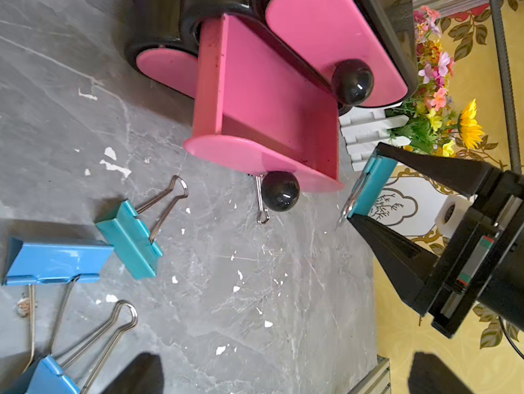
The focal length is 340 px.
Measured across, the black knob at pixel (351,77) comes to 2.8 centimeters.
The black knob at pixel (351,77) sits 23.3 centimeters from the camera.
